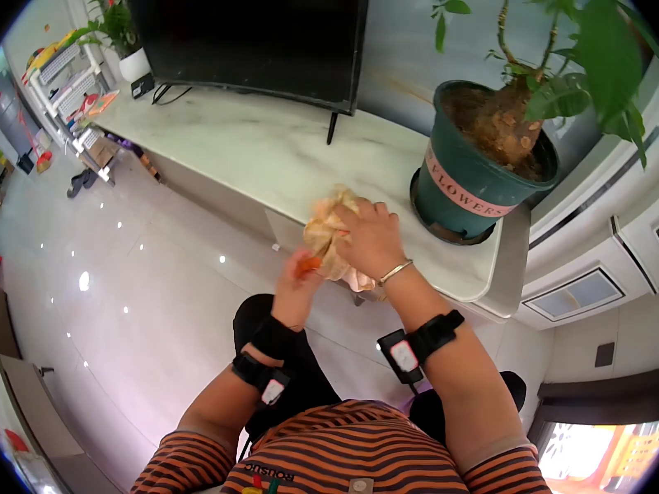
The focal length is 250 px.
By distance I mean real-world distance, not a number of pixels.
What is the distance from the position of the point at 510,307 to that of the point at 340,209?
0.403 m

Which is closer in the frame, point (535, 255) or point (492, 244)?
point (492, 244)

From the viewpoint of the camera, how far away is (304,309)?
1.138 ft

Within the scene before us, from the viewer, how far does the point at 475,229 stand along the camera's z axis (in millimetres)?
369

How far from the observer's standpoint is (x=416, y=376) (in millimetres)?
260

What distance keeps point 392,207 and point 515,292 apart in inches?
12.54

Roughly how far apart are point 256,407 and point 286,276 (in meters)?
0.200

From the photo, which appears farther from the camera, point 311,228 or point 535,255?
point 535,255

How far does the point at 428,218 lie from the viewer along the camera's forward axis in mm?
417

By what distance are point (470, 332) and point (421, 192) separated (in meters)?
0.243

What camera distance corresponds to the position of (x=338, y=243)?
385 mm

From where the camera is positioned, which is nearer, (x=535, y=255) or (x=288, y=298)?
(x=288, y=298)

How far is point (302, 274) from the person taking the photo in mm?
419

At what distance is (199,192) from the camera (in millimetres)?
720

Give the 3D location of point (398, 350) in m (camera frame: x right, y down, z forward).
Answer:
(0.081, 0.121, 0.271)

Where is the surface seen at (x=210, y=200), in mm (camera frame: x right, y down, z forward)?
(-371, -144, 721)

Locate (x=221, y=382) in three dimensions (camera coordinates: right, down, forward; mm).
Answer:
(-150, 189, 293)

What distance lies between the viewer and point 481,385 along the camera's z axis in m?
0.217

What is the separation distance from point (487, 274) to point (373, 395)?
1.810 feet

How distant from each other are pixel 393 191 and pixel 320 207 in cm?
15.3

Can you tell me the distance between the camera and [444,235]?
1.352 ft

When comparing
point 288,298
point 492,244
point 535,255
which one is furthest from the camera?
point 535,255

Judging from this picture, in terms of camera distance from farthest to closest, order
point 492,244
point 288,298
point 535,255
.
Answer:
point 535,255 > point 492,244 > point 288,298
